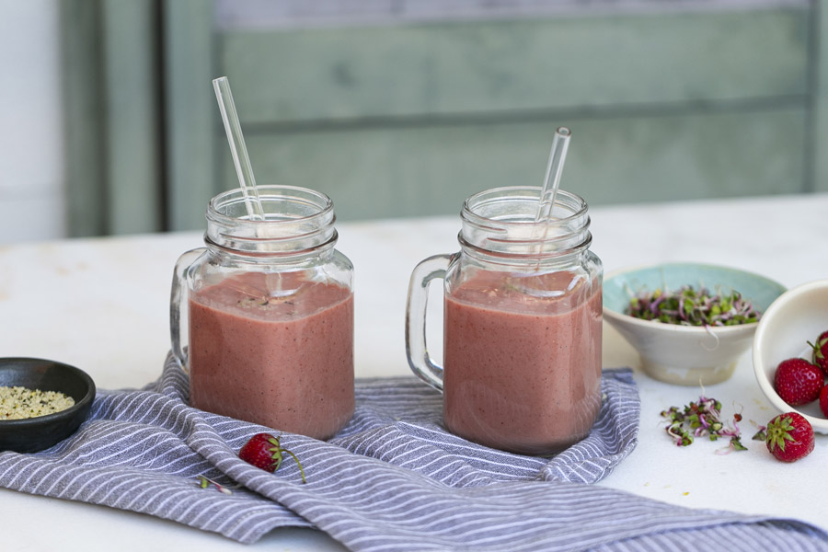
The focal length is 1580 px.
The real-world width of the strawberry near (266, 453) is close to 17 mm.
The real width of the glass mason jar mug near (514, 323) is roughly 103 mm.
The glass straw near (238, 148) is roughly 8 mm across.
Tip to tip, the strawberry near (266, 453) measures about 33 mm.
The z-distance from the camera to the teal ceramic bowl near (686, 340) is 916 mm.
